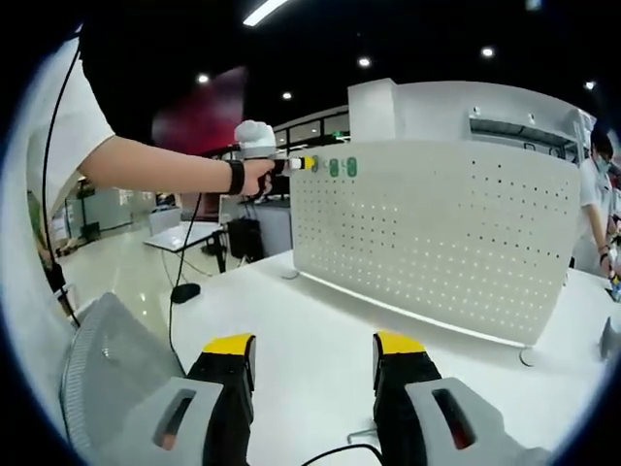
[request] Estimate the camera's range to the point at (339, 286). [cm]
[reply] Maybe 54.7 cm.
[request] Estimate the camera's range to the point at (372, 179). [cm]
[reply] Maybe 40.6 cm.
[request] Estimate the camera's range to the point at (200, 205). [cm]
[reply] Maybe 83.0 cm.
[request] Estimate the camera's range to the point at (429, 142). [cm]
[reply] Maybe 30.1 cm.
